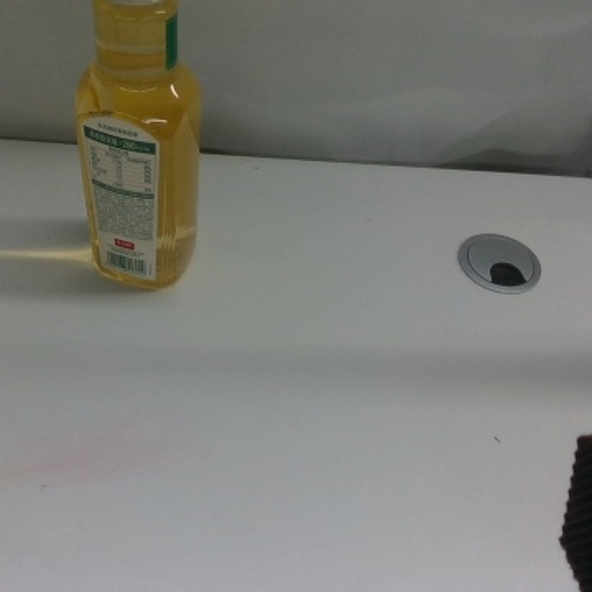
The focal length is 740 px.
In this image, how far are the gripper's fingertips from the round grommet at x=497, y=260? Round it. Approximately 17 inches.
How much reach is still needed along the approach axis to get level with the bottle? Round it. Approximately 11 inches.
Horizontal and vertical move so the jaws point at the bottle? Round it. 2 inches to the left, then 2 inches up.
